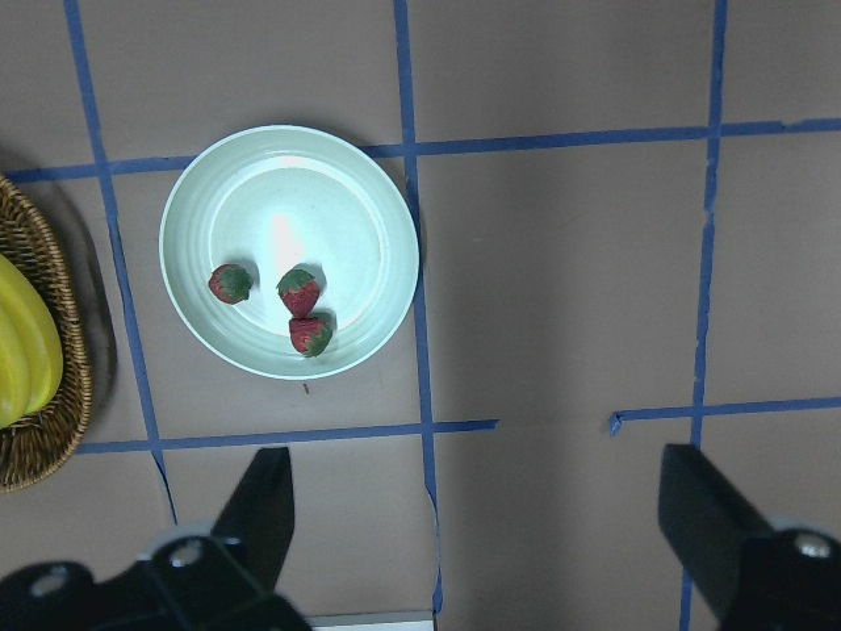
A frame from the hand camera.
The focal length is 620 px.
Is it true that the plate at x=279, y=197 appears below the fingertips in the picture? No.
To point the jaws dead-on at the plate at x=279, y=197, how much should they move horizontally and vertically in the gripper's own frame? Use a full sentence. Move 13.7cm to the left and 6.0cm up to align with the plate.
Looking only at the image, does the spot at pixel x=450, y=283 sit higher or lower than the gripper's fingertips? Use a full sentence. The spot at pixel x=450, y=283 is higher in the image.
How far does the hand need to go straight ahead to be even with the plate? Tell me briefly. Still 33.6cm.
